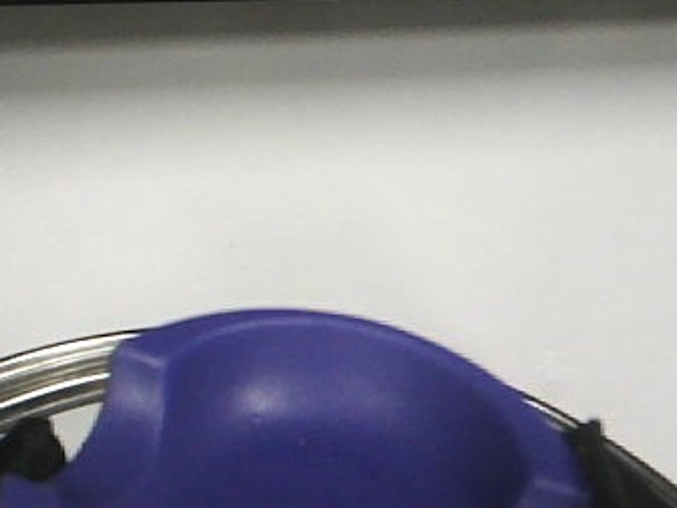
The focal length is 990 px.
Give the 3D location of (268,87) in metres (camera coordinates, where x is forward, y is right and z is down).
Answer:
(0.391, -0.028, -0.066)

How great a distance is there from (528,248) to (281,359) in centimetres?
35.4

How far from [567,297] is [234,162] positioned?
7.02 inches

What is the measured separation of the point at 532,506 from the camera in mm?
97

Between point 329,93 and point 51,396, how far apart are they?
0.257 metres

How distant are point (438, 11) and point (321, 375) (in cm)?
30.8

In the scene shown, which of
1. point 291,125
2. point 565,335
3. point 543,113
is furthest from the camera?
point 565,335

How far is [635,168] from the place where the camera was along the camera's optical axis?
0.459m

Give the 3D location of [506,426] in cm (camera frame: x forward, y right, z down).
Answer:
(11.0, 1.8, 1.9)

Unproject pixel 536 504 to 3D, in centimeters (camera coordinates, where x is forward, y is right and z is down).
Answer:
(9.6, 1.9, 2.4)

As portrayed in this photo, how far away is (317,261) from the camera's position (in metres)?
0.428

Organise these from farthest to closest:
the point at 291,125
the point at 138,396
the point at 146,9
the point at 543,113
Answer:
the point at 543,113
the point at 291,125
the point at 146,9
the point at 138,396

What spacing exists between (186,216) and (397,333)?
0.290 meters

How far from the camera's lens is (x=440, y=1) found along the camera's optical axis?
0.401 metres

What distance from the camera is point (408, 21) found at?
1.312ft

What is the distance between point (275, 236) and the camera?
41.6cm

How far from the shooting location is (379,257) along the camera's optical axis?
0.436 metres

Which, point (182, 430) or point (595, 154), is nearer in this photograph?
point (182, 430)

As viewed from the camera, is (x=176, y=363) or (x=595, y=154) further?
(x=595, y=154)

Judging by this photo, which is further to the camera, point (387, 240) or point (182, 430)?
point (387, 240)

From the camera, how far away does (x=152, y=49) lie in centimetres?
37.1

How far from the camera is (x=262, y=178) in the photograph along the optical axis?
40.5 centimetres
